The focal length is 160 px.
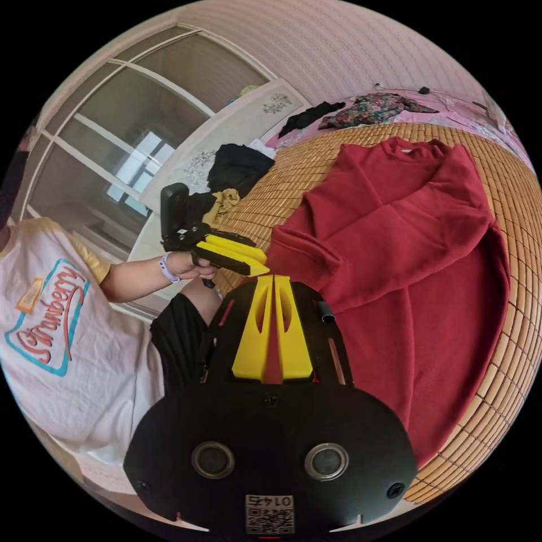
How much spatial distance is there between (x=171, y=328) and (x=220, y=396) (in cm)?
42.9

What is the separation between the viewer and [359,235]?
0.223 m

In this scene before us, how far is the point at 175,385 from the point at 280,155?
1.065 m

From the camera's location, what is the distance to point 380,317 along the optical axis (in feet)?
0.535

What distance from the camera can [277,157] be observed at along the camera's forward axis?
749 mm

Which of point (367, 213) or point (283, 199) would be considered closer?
point (367, 213)

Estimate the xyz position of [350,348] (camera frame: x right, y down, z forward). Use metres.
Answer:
(0.099, 0.090, 0.171)

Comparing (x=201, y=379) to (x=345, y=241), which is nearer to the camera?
(x=201, y=379)

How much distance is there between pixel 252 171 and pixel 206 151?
569mm

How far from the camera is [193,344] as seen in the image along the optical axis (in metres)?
0.384

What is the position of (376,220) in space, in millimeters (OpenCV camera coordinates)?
(171, -90, 213)

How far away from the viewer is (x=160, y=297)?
1346mm

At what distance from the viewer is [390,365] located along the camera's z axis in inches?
5.12

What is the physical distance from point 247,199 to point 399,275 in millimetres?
679

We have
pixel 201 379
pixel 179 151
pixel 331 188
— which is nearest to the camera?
pixel 201 379

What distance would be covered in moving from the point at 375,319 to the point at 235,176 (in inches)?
34.10

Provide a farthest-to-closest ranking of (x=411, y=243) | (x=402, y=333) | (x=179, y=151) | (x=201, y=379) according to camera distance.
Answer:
(x=179, y=151)
(x=411, y=243)
(x=402, y=333)
(x=201, y=379)

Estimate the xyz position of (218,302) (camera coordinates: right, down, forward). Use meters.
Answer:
(-0.192, 0.093, 0.546)

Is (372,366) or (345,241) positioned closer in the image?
(372,366)

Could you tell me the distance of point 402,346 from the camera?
0.130 m

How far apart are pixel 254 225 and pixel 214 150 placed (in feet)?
3.141

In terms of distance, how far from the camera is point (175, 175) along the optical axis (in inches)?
34.09

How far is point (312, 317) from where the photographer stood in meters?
0.082
